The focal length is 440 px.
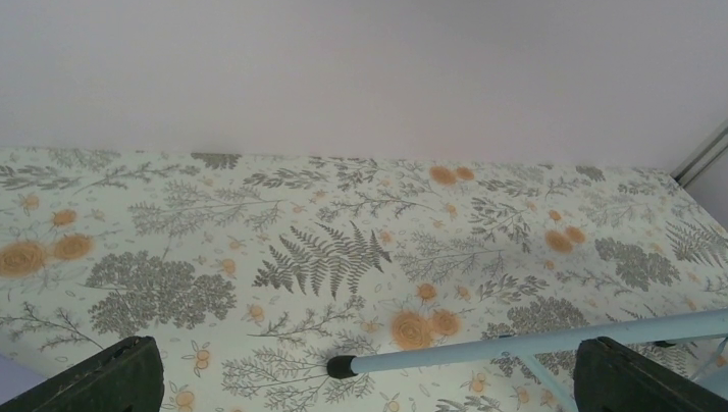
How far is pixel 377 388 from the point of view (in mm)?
392

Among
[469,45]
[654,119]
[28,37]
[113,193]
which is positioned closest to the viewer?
[28,37]

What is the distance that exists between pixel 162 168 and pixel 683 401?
20.62 inches

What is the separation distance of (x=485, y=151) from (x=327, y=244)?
12.38 inches

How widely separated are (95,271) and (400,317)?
0.290 metres

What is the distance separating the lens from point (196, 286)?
0.412m

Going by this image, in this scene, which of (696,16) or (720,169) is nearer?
(696,16)

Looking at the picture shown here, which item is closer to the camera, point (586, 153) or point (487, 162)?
point (487, 162)

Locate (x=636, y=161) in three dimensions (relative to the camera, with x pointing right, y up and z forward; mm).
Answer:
(495, 81, 798)

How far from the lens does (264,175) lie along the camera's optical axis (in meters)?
0.539

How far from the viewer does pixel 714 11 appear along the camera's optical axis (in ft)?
1.902

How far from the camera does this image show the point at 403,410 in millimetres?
385

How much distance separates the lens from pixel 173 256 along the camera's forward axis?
1.403 ft

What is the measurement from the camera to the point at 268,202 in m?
0.510

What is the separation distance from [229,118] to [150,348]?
456 millimetres

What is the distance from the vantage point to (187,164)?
0.516 meters

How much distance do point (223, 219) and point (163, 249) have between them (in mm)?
70

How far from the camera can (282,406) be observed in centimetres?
36.0

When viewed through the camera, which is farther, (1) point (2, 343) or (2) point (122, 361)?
(1) point (2, 343)

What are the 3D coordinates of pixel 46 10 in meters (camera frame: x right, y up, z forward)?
(-0.280, 0.172, 0.381)

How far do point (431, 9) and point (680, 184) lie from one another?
67.9 cm

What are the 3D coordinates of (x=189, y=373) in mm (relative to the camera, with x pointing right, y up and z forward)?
(-142, -136, 357)

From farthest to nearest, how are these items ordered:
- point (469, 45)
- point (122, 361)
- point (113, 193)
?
point (469, 45) > point (113, 193) > point (122, 361)
